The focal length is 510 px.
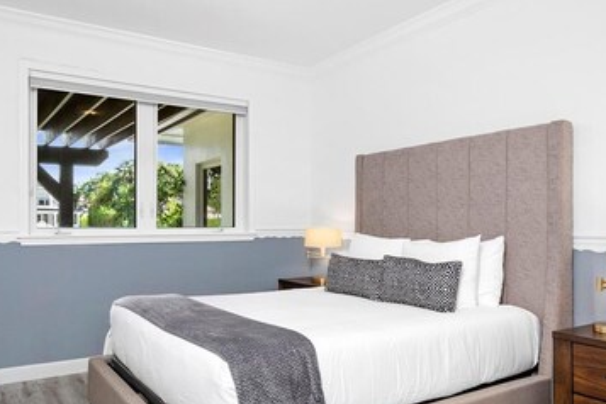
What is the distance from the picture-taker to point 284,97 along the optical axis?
16.6 feet

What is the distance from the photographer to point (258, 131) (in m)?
4.87

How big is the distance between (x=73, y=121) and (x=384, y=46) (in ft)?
8.48

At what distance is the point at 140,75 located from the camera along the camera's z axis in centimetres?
420

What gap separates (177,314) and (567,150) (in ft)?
7.58

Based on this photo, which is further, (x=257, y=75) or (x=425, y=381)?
(x=257, y=75)

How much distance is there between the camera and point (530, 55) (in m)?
3.27

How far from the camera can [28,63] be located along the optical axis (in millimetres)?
3693

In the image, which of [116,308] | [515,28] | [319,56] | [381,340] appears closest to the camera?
[381,340]

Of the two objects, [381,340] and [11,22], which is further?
[11,22]

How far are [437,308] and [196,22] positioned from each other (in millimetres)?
2725

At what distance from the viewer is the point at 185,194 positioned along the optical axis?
181 inches

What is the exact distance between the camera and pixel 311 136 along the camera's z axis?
17.1 feet

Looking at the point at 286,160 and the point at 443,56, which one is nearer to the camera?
the point at 443,56

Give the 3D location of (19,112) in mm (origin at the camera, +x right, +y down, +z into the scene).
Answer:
(-2062, -642, 3646)

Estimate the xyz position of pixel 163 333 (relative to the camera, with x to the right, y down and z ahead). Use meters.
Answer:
(-0.61, 0.57, 2.15)

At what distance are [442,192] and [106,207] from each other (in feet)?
8.70

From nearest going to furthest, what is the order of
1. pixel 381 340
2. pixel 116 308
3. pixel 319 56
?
pixel 381 340
pixel 116 308
pixel 319 56

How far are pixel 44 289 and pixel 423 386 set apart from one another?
2846 millimetres

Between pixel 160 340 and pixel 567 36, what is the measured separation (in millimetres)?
2783

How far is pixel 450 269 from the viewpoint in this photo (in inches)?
116

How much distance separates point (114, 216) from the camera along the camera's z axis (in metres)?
4.19

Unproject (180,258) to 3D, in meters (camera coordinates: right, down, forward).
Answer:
(-1.06, 0.49, 4.31)
